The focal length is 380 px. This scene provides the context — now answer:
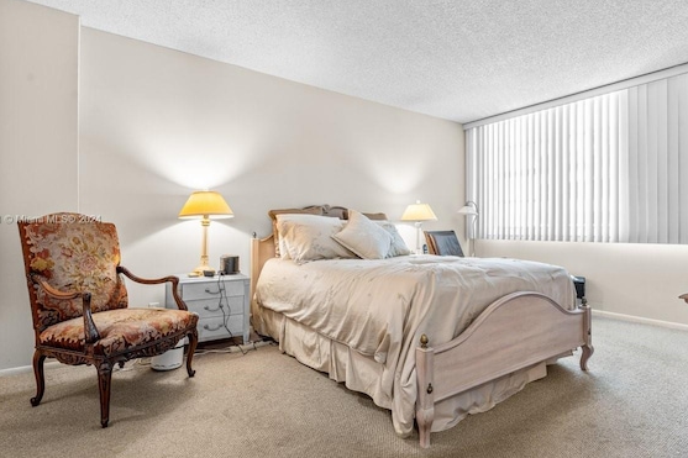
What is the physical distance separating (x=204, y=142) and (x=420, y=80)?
2.36 meters

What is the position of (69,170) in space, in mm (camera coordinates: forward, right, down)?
(2807, -2049, -436)

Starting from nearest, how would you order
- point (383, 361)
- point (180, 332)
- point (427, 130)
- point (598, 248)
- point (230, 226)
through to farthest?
point (383, 361) → point (180, 332) → point (230, 226) → point (598, 248) → point (427, 130)

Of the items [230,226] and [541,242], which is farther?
[541,242]

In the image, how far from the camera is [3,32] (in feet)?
8.49

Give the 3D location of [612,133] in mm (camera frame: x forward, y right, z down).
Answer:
(4285, 3056, -1088)

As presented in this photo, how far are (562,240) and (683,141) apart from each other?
157 centimetres

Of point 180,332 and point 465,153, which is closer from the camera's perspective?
point 180,332

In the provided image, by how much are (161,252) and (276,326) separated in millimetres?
1200

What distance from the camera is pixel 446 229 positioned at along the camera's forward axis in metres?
5.69

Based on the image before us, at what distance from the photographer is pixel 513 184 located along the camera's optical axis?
5.31 m

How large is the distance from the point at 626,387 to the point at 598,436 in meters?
0.80

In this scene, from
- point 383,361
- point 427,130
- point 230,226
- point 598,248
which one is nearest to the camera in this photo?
point 383,361

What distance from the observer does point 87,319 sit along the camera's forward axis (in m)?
1.94

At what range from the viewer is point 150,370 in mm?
2700

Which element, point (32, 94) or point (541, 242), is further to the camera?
point (541, 242)

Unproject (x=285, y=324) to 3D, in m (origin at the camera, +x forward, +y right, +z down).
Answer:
(3.10, -0.47, 0.77)

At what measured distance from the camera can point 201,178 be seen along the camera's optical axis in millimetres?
3530

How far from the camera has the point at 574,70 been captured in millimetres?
3815

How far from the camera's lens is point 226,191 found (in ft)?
12.0

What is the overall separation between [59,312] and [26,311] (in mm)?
689

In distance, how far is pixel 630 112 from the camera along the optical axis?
4.11 meters

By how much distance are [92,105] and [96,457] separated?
8.39 ft
